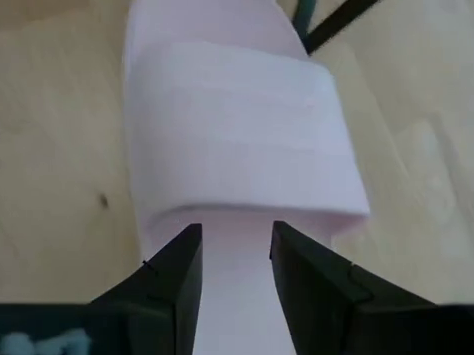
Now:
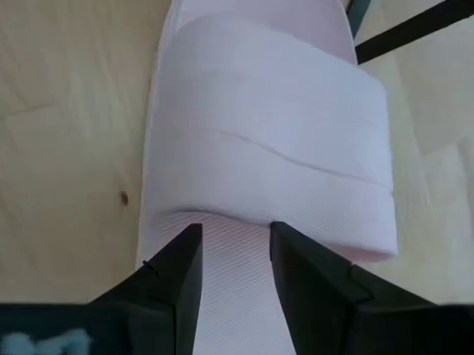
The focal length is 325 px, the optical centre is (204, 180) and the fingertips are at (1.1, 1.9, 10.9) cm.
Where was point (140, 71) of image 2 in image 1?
[110, 90]
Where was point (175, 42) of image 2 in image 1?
[135, 68]
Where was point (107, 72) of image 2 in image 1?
[79, 94]
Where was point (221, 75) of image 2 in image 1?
[181, 88]
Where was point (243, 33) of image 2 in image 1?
[195, 52]
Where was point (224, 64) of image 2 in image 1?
[183, 79]
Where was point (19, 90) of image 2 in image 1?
[0, 117]
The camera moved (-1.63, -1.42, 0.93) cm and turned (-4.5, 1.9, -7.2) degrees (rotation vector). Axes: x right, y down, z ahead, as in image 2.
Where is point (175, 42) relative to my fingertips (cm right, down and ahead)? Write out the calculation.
Same point in image 1: (135, 68)
Lens distortion: small
Corrected for the turn = (135, 68) rotated by (4.5, -1.9, 7.2) degrees = (138, 29)
Parallax in x = 138 - 175 = -37 px
Pixels from centre = 138 - 204 = -66 px
Depth = (focal length * move right - pixels from centre * move ahead) / parallax = (325 * (-1.63) - (-66) * 0.93) / (-37) = (-529.75 - (-61.38)) / (-37) = -468.37 / (-37) = 12.7 cm
Right of the camera = (x - centre x) * depth / focal length = (175 - 204) * 12.7 / 325 = -1.1 cm
Down from the camera = (y - centre y) * depth / focal length = (42 - 180) * 12.7 / 325 = -5.4 cm
Offset = (right, down, depth) - fingertips = (-1.1, -5.4, 12.7) - (1.1, 1.9, 10.9) = (-2.2, -7.3, 1.8) cm
If I closed now, would that point be between the fingertips? no
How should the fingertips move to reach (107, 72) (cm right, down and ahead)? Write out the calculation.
Same point in image 1: (79, 94)
Lens distortion: small
Corrected for the turn = (79, 94) rotated by (4.5, -1.9, 7.2) degrees = (77, 48)
Parallax in x = 77 - 107 = -30 px
Pixels from centre = 77 - 204 = -127 px
Depth = (focal length * move right - pixels from centre * move ahead) / parallax = (325 * (-1.63) - (-127) * 0.93) / (-30) = (-529.75 - (-118.11)) / (-30) = -411.64 / (-30) = 13.7 cm
Right of the camera = (x - centre x) * depth / focal length = (107 - 204) * 13.7 / 325 = -4.1 cm
Down from the camera = (y - centre y) * depth / focal length = (72 - 180) * 13.7 / 325 = -4.6 cm
Offset = (right, down, depth) - fingertips = (-4.1, -4.6, 13.7) - (1.1, 1.9, 10.9) = (-5.2, -6.5, 2.8) cm
If I closed now, would that point be between the fingertips? no
